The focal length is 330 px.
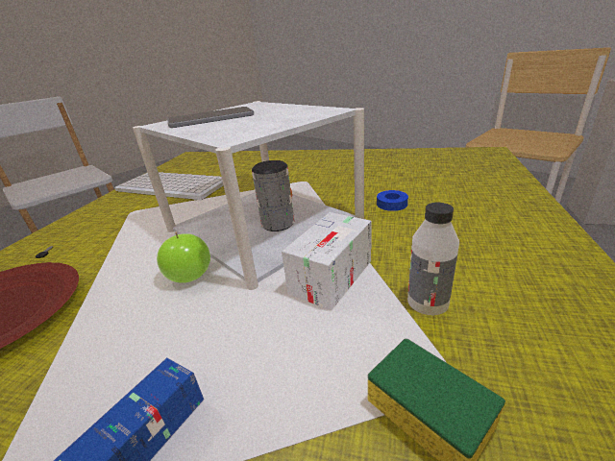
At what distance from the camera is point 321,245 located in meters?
0.445

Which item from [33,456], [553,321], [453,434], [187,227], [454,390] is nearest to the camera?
[453,434]

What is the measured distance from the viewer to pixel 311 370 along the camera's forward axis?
363mm

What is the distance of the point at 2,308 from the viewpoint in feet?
1.647

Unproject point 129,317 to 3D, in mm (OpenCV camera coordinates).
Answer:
(-253, 123, 464)

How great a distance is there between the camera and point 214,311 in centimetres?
46.0

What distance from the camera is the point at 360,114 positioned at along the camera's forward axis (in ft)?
1.794

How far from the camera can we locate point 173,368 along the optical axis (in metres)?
0.327

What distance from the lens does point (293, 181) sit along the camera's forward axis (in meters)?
0.877

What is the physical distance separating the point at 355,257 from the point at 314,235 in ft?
0.217

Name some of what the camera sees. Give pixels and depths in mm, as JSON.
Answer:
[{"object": "phone", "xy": [209, 116], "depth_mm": 563}, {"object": "can", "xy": [273, 195], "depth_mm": 587}, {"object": "sponge", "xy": [434, 402], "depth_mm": 279}]

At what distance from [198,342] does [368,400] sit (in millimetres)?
218

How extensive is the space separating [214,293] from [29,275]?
1.142 feet

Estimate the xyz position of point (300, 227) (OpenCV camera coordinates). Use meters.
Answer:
(-0.014, -0.007, 0.635)

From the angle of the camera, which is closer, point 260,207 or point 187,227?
point 260,207

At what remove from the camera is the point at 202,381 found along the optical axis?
1.189ft

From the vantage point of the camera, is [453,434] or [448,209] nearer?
[453,434]

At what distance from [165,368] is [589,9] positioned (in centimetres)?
282.9
